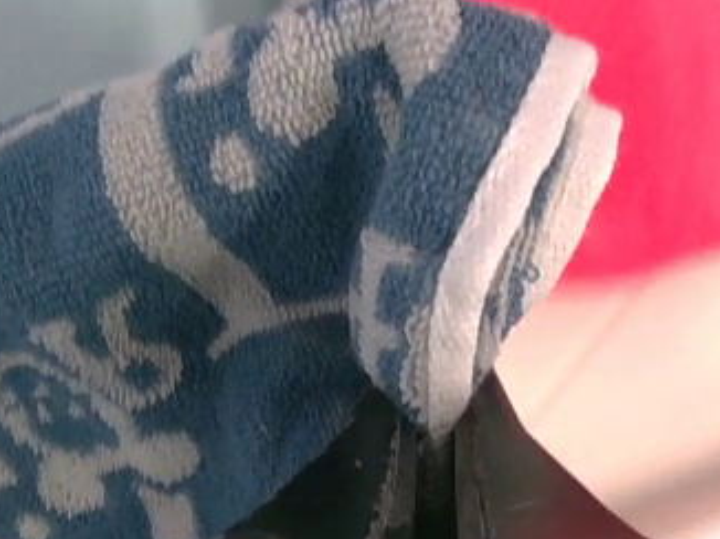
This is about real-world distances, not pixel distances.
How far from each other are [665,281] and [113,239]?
21.6 centimetres

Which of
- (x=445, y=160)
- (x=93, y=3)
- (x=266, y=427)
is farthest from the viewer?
(x=93, y=3)

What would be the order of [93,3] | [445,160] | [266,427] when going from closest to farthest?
[445,160] → [266,427] → [93,3]

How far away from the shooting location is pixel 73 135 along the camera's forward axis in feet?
0.469

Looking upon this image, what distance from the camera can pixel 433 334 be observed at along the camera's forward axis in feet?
0.370

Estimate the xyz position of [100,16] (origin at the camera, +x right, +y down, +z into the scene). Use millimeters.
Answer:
(-66, -66, 232)

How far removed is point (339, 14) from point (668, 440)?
0.217 m

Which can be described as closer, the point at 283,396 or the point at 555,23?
the point at 283,396

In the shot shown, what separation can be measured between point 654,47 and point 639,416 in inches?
4.72

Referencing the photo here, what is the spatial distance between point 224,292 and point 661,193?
0.160 m

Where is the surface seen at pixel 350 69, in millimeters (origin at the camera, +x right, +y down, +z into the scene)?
(-1, -31, 130)

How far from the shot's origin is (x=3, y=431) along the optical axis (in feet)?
0.523

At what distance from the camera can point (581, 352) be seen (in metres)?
0.273

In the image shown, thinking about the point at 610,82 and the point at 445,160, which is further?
the point at 610,82

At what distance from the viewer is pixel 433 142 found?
119 mm

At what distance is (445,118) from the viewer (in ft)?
0.392

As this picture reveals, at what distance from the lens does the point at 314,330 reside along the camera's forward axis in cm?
14.5

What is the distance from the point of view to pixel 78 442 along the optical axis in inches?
6.21

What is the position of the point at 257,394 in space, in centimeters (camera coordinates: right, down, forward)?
(-1.7, 2.0, 14.8)

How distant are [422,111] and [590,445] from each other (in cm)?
18.2

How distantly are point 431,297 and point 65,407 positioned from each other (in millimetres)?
77

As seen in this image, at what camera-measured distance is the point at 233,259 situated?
142 millimetres
